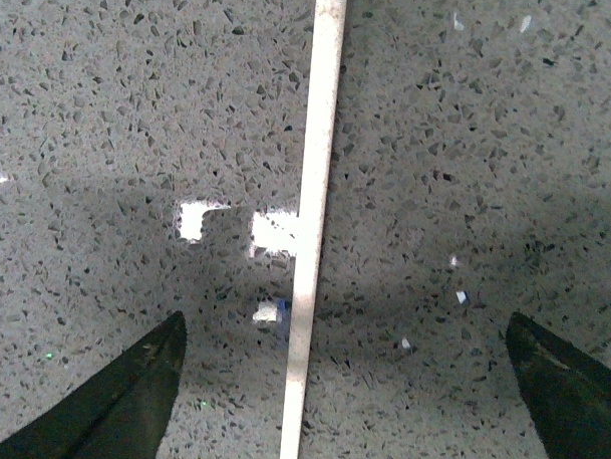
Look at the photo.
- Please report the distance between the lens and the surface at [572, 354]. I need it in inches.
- About 3.2in
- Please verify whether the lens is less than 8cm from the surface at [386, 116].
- Nope
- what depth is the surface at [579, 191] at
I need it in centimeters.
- About 10.2cm
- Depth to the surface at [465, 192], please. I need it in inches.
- About 4.1in
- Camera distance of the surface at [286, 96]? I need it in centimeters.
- About 10.2cm
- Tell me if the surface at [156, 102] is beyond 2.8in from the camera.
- Yep
